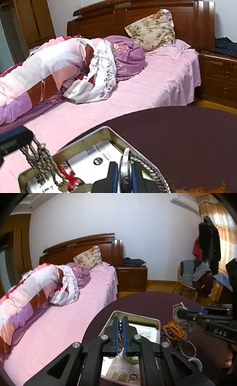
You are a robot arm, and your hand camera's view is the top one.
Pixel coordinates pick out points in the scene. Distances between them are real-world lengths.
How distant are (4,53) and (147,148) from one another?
3.617m

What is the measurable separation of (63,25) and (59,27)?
0.420ft

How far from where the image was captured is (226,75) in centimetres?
117.9

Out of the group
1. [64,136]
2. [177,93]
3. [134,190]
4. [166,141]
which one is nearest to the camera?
[134,190]

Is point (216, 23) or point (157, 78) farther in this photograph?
point (216, 23)

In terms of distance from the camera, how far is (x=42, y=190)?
238 millimetres

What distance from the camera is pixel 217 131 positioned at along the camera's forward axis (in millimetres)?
299

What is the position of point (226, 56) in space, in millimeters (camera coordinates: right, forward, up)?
(914, 1167, 386)

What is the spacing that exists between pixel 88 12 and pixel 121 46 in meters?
1.413

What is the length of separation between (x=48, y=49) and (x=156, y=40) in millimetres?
898

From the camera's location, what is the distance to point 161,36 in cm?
132.4

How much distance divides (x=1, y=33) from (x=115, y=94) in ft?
10.677

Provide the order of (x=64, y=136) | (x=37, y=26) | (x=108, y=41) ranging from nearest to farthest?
(x=64, y=136), (x=108, y=41), (x=37, y=26)

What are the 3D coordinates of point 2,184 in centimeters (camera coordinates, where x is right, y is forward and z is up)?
(-42.7, 42.2, -29.4)

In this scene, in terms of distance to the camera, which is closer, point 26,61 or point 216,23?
point 26,61

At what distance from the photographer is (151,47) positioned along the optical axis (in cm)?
136.6

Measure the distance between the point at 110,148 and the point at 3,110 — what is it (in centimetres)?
66.5

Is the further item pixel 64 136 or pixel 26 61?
pixel 26 61

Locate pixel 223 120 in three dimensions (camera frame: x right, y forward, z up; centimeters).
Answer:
(24.3, 32.4, -4.5)

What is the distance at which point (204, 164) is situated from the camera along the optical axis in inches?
9.54

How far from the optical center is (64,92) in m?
0.876

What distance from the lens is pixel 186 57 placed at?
120.2 centimetres

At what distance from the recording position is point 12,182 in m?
0.432
